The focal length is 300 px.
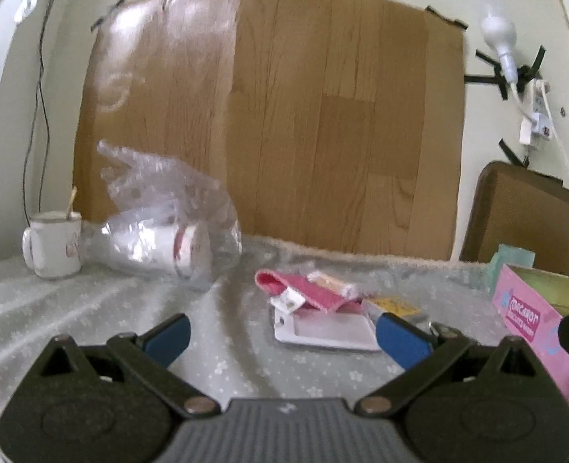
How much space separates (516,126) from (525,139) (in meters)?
0.037

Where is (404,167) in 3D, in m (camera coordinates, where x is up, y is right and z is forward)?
(0.105, 0.195, 0.450)

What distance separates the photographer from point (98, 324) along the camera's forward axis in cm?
23.1

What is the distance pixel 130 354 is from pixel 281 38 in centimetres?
48.0

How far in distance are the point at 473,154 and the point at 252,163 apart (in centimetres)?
38.6

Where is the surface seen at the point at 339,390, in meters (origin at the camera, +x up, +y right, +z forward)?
(-0.117, 0.041, 0.195)

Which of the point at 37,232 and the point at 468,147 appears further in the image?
the point at 468,147

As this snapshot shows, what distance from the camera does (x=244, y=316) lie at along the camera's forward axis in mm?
303

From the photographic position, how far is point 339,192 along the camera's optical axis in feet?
1.525

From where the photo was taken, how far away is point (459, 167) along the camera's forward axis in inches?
17.48

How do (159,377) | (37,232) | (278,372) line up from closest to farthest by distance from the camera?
1. (159,377)
2. (278,372)
3. (37,232)

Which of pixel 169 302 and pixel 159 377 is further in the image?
pixel 169 302

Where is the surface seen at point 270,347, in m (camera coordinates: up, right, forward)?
(-0.103, -0.012, 0.251)

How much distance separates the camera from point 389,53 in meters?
0.405

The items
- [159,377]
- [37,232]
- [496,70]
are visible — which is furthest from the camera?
[496,70]

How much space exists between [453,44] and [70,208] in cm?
71.4

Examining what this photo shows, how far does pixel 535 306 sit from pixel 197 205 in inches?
18.40

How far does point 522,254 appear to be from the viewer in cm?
39.7

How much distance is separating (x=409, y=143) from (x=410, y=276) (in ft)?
0.729

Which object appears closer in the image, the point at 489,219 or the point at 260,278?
the point at 260,278

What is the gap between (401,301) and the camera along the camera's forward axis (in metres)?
0.394

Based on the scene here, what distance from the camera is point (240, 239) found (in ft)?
1.445

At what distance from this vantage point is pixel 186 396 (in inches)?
2.38
